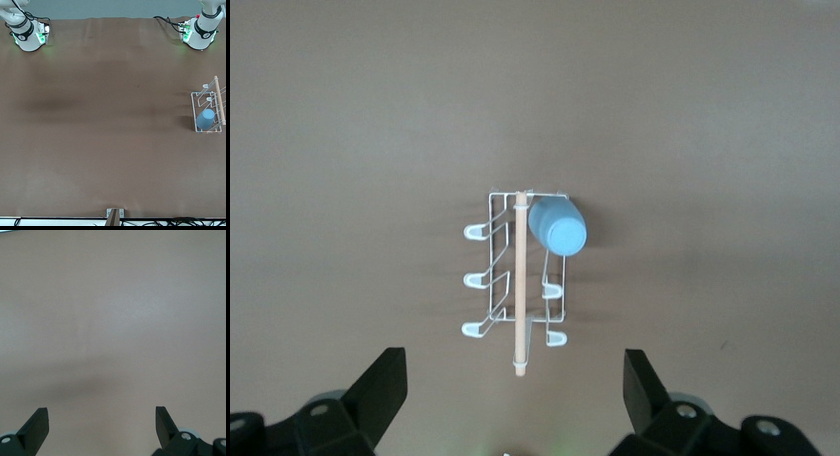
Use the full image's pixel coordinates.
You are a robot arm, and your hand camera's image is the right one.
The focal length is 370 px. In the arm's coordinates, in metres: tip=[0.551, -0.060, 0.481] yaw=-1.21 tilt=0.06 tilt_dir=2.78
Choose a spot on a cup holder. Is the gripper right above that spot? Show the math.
Cup holder: at (519, 286)
Where the gripper would land: (540, 243)
Gap right in the image ≈ -0.028 m
Gap up in the image ≈ -0.051 m
Image right, in the arm's axes = (cos(yaw), sin(yaw)) = (cos(-1.21), sin(-1.21)) = (0.353, -0.936)
Image up, in the arm's axes = (-sin(yaw), cos(yaw)) = (0.936, 0.353)
Move = gap right × image right + gap up × image up = -0.028 × (0.353, -0.936) + (-0.051) × (0.936, 0.353) = (-0.058, 0.008) m
Target = tip + move = (0.551, -0.060) + (-0.058, 0.008) = (0.493, -0.052) m
Distance to move = √((-0.058)² + 0.008²) = 0.059 m
Lined up (within 0.02 m)? 0.059 ≥ 0.02, so no
